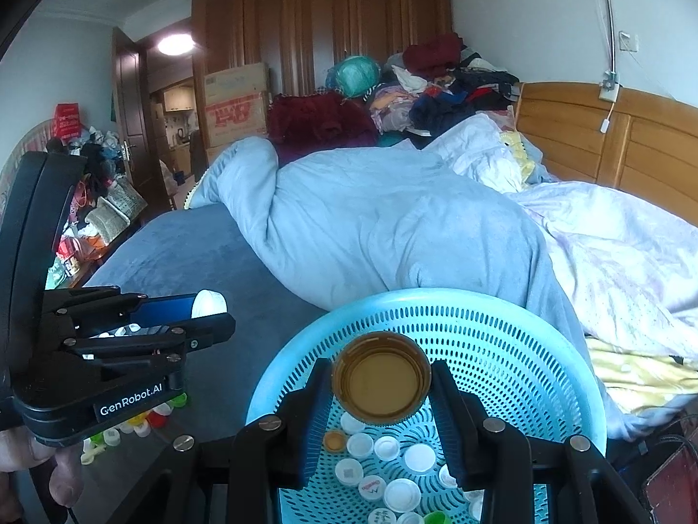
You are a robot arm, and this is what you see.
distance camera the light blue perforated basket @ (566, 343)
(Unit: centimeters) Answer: 28.9
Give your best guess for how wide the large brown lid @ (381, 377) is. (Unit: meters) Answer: 0.038
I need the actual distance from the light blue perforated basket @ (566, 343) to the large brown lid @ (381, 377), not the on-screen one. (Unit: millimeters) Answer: 282
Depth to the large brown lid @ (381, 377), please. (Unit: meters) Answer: 0.111
